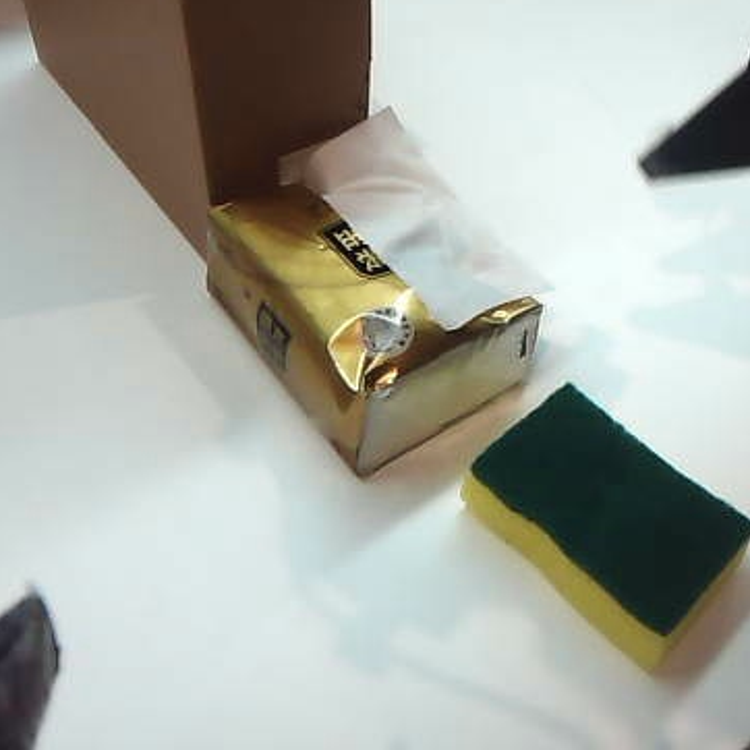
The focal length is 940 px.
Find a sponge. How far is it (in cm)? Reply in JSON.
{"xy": [628, 537], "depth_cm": 37.6}
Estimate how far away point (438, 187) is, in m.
0.48
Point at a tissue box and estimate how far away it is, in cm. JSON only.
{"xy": [349, 336], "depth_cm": 39.3}
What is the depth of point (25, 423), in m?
0.41
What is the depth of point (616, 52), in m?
0.72
